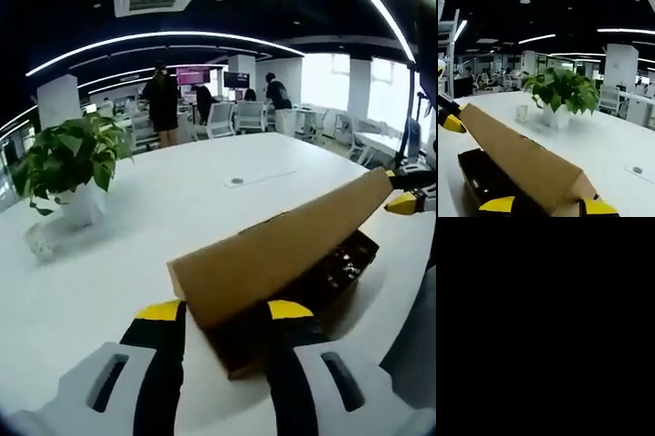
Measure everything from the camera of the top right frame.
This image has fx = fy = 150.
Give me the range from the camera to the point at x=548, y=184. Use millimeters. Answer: 98 millimeters
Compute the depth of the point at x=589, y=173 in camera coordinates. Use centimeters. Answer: 40.4 centimeters
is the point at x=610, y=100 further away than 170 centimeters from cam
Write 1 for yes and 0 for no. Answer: 1
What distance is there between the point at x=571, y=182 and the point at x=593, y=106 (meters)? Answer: 0.626 meters
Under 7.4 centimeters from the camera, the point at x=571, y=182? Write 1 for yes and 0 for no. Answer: 0
